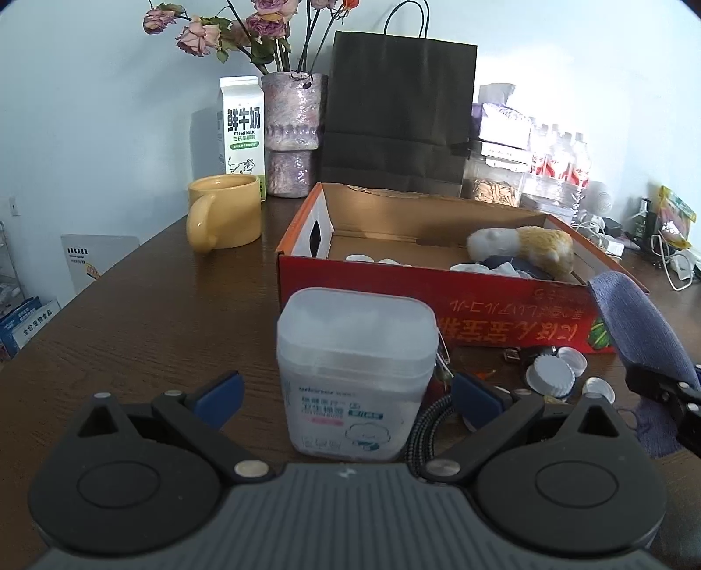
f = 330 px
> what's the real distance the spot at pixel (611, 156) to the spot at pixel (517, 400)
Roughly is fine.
83 cm
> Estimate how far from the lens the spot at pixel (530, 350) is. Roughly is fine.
23 cm
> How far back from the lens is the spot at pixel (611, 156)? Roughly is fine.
55 cm
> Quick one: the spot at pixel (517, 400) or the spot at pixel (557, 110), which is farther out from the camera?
the spot at pixel (557, 110)
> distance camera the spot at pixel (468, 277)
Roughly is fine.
20 cm
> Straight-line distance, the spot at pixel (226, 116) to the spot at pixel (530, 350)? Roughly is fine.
53 cm
